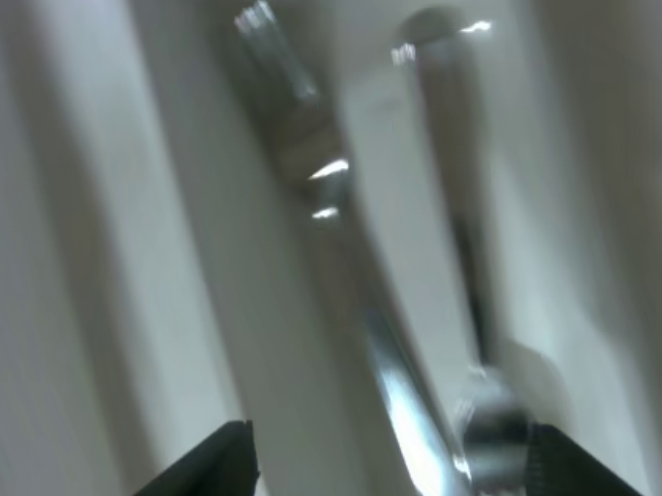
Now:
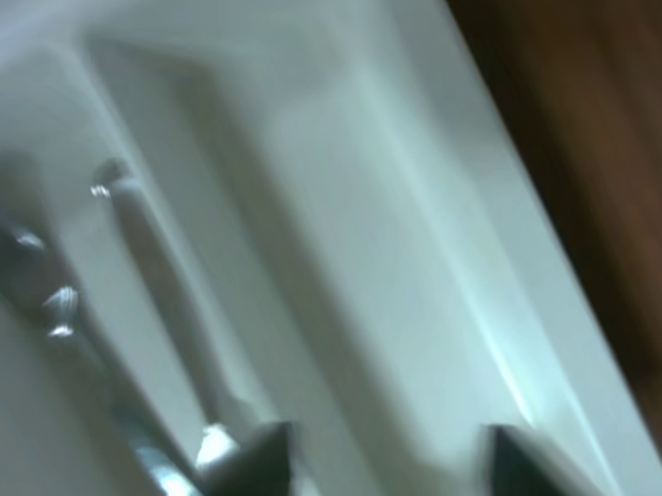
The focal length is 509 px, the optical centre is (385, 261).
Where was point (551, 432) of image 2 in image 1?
out of view
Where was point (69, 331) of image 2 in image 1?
[335, 215]
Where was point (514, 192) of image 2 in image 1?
out of view
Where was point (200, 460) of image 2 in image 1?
[452, 404]
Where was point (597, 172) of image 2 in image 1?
out of view
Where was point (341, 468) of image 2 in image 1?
[640, 465]
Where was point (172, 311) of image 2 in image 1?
[459, 211]
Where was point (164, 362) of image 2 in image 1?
[435, 273]
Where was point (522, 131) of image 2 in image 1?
out of view
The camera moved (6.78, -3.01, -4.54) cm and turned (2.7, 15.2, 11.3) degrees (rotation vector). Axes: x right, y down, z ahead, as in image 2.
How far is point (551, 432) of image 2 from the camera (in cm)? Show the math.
Match in image 1: out of view, so can't triangulate
Depth by eye: about 21.1 cm
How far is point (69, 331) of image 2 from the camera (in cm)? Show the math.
Match in image 1: (335, 215)
Lens distortion: small
Without the rotation = (335, 215) rotated by (-2.7, -15.2, -11.3) degrees = (186, 262)
Parallax in x = 186 - 69 = 117 px
Pixels from centre = 186 - 385 = -199 px
Depth = (focal length * move right - pixels from centre * move ahead) / parallax = (509 * 6.78 - (-199) * (-4.54)) / 117 = (3451.02 - 903.46) / 117 = 2547.56 / 117 = 21.8 cm
